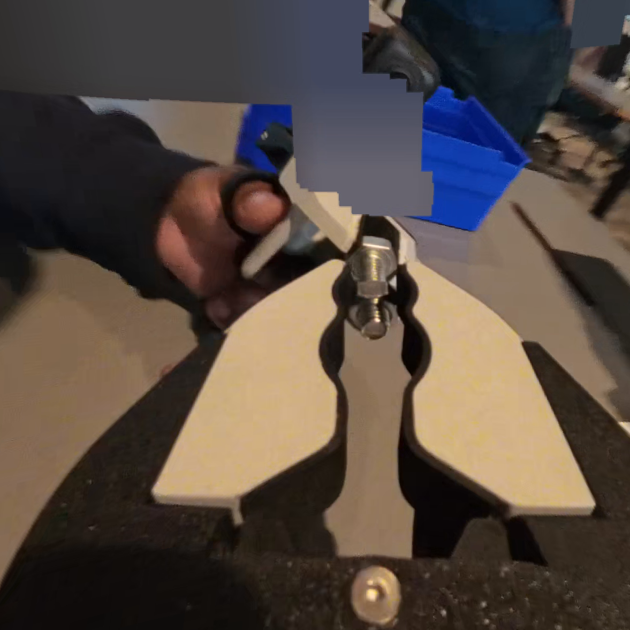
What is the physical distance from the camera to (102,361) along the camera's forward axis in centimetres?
26.4

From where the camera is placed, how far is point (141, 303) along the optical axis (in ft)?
0.998

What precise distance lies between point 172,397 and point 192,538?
2.8 centimetres

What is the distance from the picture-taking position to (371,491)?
241 millimetres

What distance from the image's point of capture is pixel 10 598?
5.9cm

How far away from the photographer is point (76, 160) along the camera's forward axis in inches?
11.48

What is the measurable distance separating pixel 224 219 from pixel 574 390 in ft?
0.625

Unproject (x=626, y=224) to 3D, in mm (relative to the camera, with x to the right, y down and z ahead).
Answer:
(2328, -680, 2891)

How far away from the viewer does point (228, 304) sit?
9.69 inches

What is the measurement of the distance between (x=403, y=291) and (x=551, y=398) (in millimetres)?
52

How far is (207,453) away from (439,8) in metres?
1.003

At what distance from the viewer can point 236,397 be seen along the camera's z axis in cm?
8.3

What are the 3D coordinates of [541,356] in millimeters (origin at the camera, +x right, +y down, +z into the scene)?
(49, 9, 87)

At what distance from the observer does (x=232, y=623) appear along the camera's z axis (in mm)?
51

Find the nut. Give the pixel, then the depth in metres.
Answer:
[371, 286], 0.129 metres
